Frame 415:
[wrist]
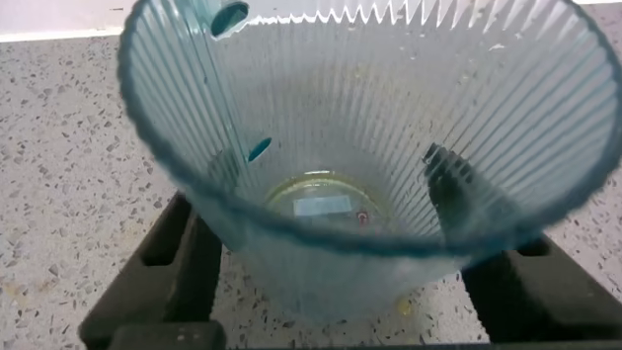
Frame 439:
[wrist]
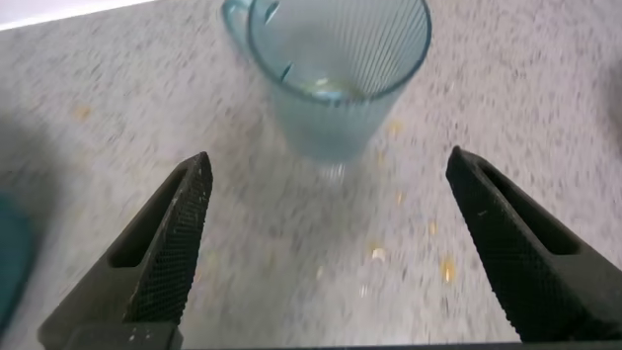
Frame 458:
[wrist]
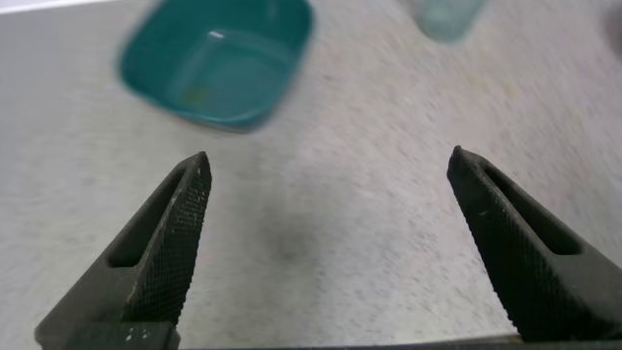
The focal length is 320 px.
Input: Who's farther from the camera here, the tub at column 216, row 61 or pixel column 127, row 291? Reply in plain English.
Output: The farther one is the tub at column 216, row 61.
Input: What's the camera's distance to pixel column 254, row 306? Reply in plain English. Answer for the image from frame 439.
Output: About 0.210 meters.
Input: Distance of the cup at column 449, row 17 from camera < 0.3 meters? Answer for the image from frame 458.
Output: No.
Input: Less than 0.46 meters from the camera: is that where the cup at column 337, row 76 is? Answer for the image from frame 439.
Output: Yes.
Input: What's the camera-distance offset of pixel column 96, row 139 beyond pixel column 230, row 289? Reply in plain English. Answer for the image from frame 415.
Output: About 0.030 meters.
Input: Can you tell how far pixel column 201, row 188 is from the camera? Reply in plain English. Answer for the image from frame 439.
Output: 0.110 meters from the camera.
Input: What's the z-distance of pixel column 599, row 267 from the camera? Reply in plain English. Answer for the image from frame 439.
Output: Looks like 0.073 meters.
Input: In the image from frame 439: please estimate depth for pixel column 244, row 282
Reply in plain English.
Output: Somewhere near 0.214 meters.
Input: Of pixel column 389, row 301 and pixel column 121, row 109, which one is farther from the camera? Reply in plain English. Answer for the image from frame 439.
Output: Farther: pixel column 121, row 109
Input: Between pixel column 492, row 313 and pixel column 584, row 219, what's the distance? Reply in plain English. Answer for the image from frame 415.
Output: roughly 0.127 meters
